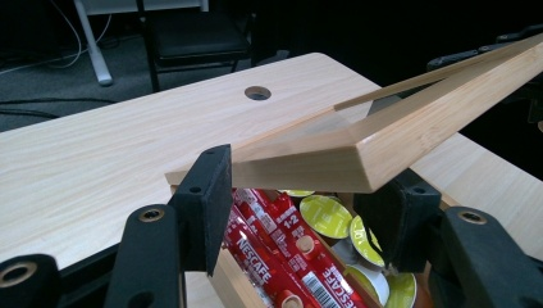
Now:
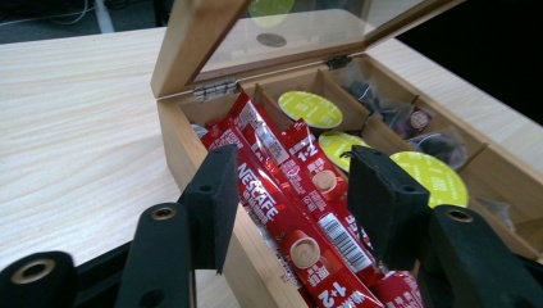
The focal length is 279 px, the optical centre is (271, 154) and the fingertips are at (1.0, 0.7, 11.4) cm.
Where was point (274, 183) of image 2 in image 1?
[267, 250]
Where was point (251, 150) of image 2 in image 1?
[247, 224]
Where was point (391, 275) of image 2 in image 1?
out of view
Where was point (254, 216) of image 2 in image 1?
[253, 278]
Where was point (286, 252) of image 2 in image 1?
[278, 307]
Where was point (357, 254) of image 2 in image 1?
[332, 304]
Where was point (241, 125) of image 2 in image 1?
[238, 199]
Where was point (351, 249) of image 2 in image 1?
[327, 300]
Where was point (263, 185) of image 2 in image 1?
[258, 254]
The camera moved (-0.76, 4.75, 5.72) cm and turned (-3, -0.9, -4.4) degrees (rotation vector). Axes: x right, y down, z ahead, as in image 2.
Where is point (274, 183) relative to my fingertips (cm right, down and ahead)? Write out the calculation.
Same point in image 1: (267, 250)
Lens distortion: small
Without the rotation = (267, 250) rotated by (3, 0.9, 4.4) degrees = (265, 234)
Disparity in y = 234 - 183 = 51 px
Pixels from centre = 234 - 154 = 80 px
Depth = (focal length * move down - pixels from centre * move ahead) / disparity = (279 * 4.75 - 80 * 5.72) / 51 = (1325.25 - 457.6) / 51 = 867.65 / 51 = 17.0 cm
Right of the camera = (x - centre x) * depth / focal length = (274 - 271) * 17.0 / 279 = 0.2 cm
Down from the camera = (y - centre y) * depth / focal length = (183 - 154) * 17.0 / 279 = 1.8 cm
Offset = (right, down, depth) - fingertips = (0.2, 1.8, 17.0) - (1.0, 0.7, 11.4) = (-0.8, 1.1, 5.6) cm
Would the fingertips close on that exact spot? no
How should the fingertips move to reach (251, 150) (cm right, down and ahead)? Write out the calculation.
Same point in image 1: (247, 224)
Lens distortion: small
Without the rotation = (247, 224) rotated by (3, 0.9, 4.4) degrees = (247, 207)
Disparity in y = 207 - 150 = 57 px
Pixels from centre = 207 - 154 = 53 px
Depth = (focal length * move down - pixels from centre * move ahead) / disparity = (279 * 4.75 - 53 * 5.72) / 57 = (1325.25 - 303.16) / 57 = 1022.09 / 57 = 17.9 cm
Right of the camera = (x - centre x) * depth / focal length = (251 - 271) * 17.9 / 279 = -1.3 cm
Down from the camera = (y - centre y) * depth / focal length = (150 - 154) * 17.9 / 279 = -0.3 cm
Offset = (right, down, depth) - fingertips = (-1.3, -0.3, 17.9) - (1.0, 0.7, 11.4) = (-2.3, -1.0, 6.5) cm
Would the fingertips close on that exact spot? no
